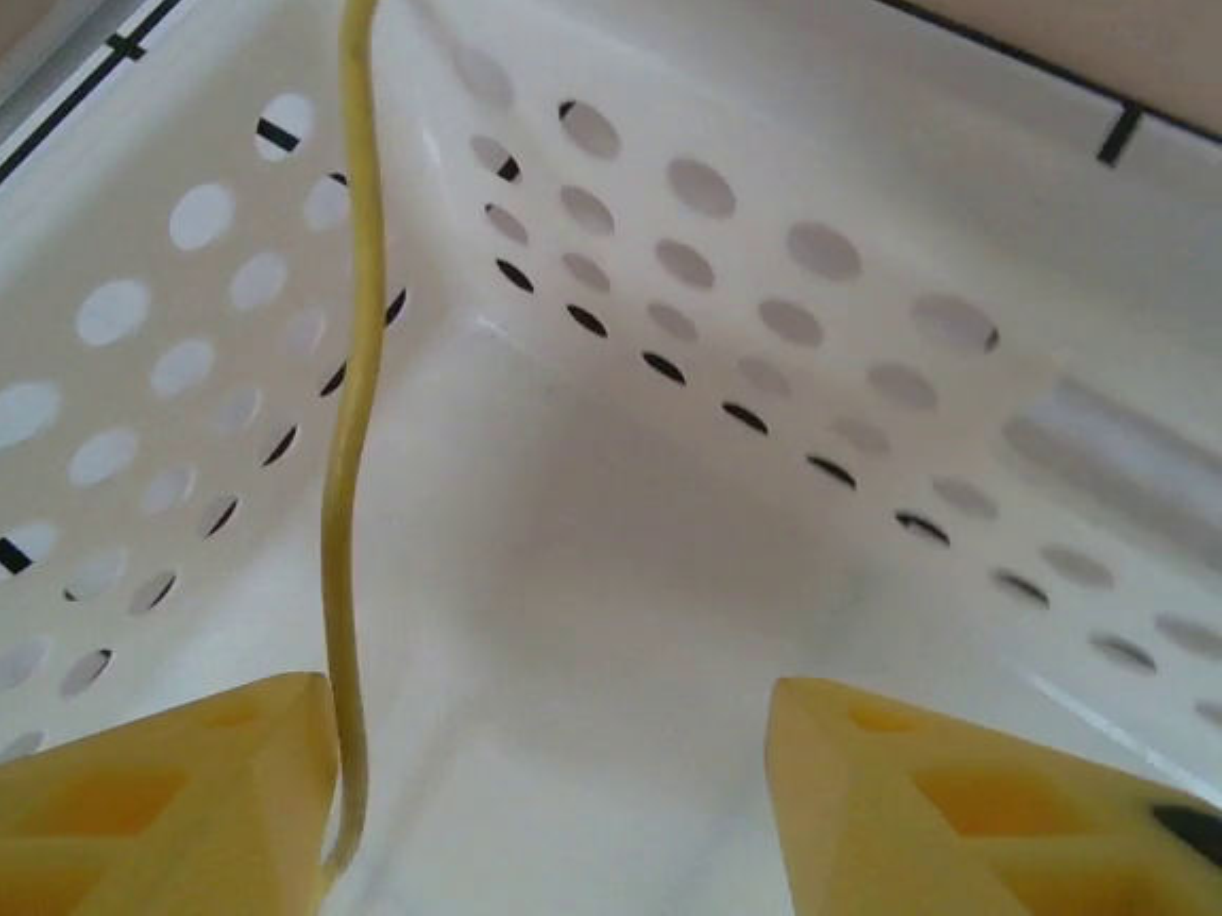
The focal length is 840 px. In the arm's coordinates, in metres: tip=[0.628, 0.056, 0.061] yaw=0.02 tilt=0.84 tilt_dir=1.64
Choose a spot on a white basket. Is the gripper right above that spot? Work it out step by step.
White basket: at (766, 245)
Going straight down, the gripper lands at: (562, 723)
Offset right in the image ≈ 0.024 m
Offset up in the image ≈ 0.049 m
Image right, in the arm's axes = (cos(yaw), sin(yaw)) = (cos(0.02), sin(0.02)) = (1.000, 0.020)
Image up, in the arm's axes = (-sin(yaw), cos(yaw)) = (-0.020, 1.000)
Move = offset right × image right + offset up × image up = 0.024 × (1.000, 0.020) + 0.049 × (-0.020, 1.000) = (0.023, 0.049) m
Goal = tip + move = (0.628, 0.056) + (0.023, 0.049) = (0.651, 0.105) m
Length of the move = √(0.023² + 0.049²) = 0.054 m
Lined up (within 0.02 m)? 0.054 ≥ 0.02, so no
